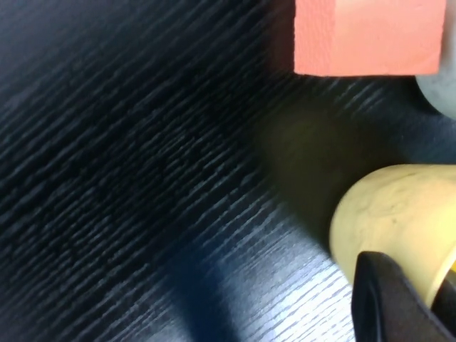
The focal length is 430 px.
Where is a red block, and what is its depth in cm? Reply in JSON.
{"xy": [367, 35], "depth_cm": 12.9}
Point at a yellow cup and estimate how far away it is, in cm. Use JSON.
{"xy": [388, 214], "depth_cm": 13.0}
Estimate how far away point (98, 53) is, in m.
0.156
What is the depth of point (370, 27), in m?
0.128
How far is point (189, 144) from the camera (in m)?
0.168
